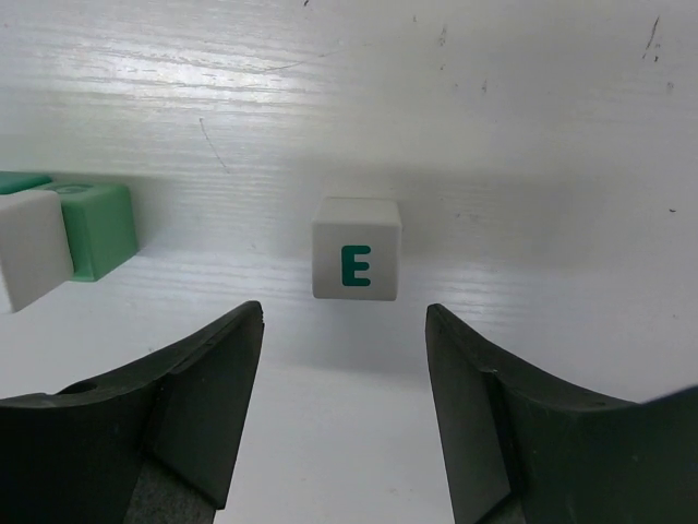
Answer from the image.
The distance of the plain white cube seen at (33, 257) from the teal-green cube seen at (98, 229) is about 1 in.
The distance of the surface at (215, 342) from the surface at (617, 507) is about 3 in.
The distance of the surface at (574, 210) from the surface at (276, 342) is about 5 in.
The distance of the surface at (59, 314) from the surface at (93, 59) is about 4 in.
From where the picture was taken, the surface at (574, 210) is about 7 in away.
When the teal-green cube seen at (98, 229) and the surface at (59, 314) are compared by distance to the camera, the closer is the teal-green cube seen at (98, 229).
